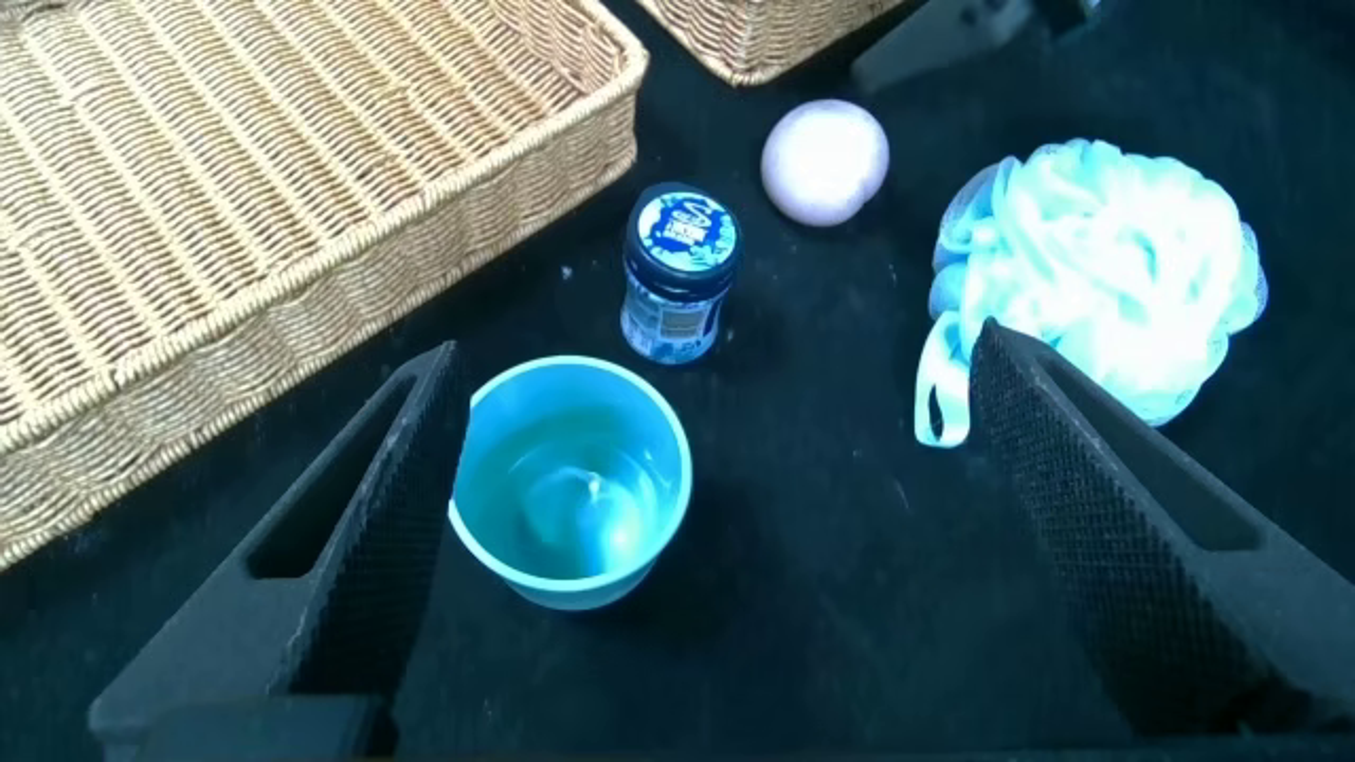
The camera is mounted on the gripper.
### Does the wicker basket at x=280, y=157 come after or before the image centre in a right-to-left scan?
After

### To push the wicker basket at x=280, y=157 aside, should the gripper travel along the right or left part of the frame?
Left

